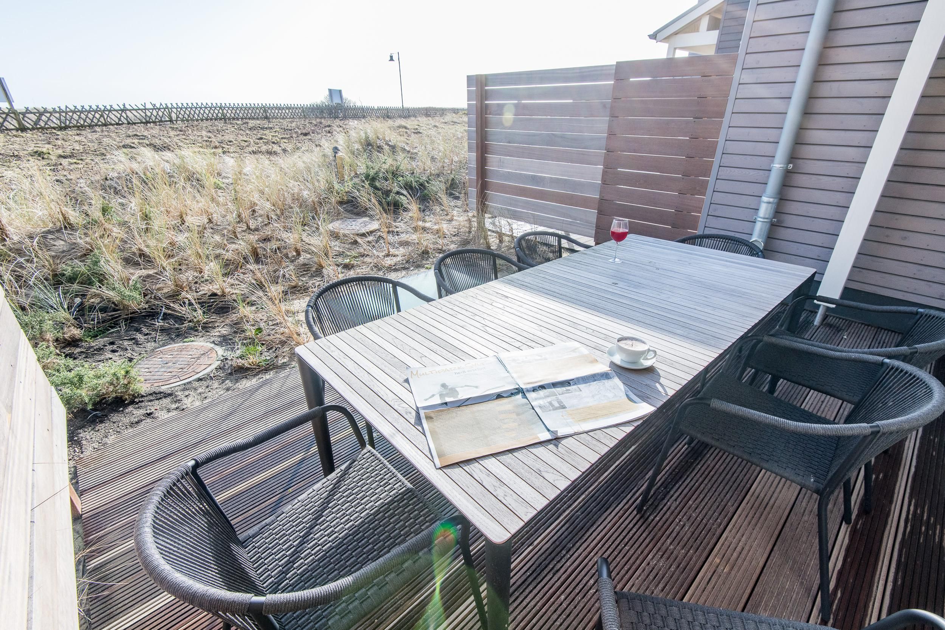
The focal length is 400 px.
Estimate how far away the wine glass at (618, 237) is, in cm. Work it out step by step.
Opposite edges: (620, 218), (616, 262)
Actual size ≈ 22.6 cm
Size in the image = √((620 − 616)² + (262 − 218)²) = 44 px
Depth = focal length × actual size ÷ size in the image = 400 × 22.6 ÷ 44 = 205.5 cm
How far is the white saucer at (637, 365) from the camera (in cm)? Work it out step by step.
Opposite edges: (606, 353), (656, 359)
Actual size ≈ 15.5 cm
Size in the image = √((656 − 606)² + (359 − 353)²) = 50 px
Depth = focal length × actual size ÷ size in the image = 400 × 15.5 ÷ 50 = 124.0 cm
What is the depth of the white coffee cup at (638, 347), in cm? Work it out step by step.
Opposite edges: (616, 350), (655, 350)
Actual size ≈ 12.0 cm
Size in the image = 655 − 616 = 39 px
Depth = focal length × actual size ÷ size in the image = 400 × 12.0 ÷ 39 = 123.1 cm
